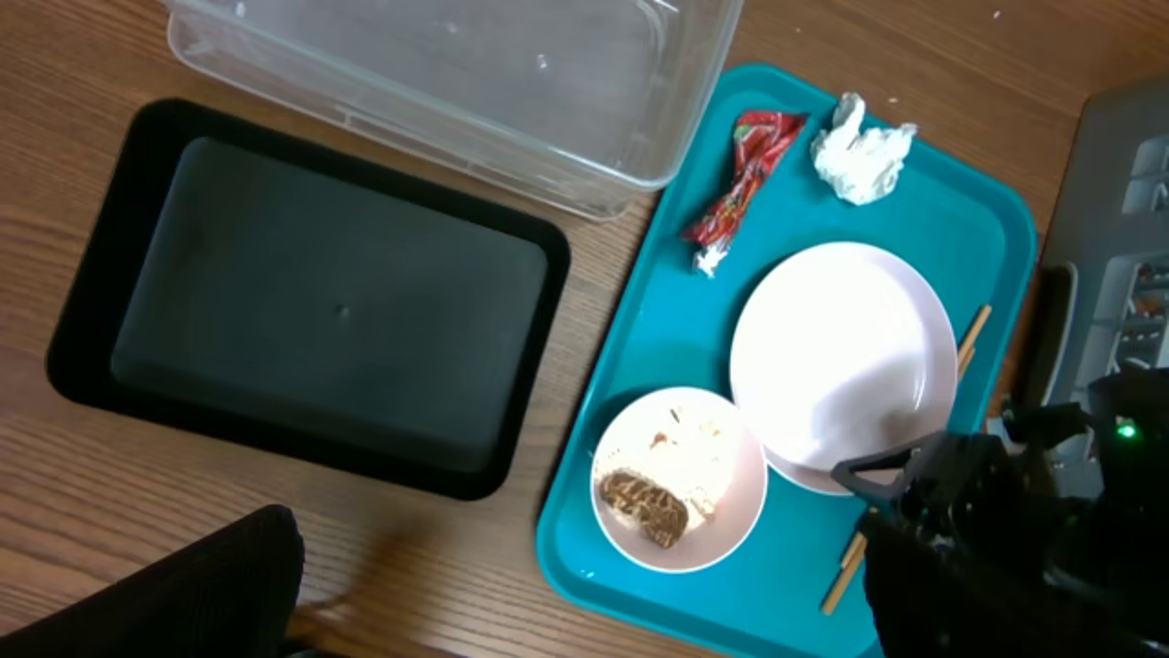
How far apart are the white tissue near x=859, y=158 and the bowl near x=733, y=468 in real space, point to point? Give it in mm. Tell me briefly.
Approximately 241 millimeters.
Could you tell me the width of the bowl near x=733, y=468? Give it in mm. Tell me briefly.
Probably around 118 millimeters.
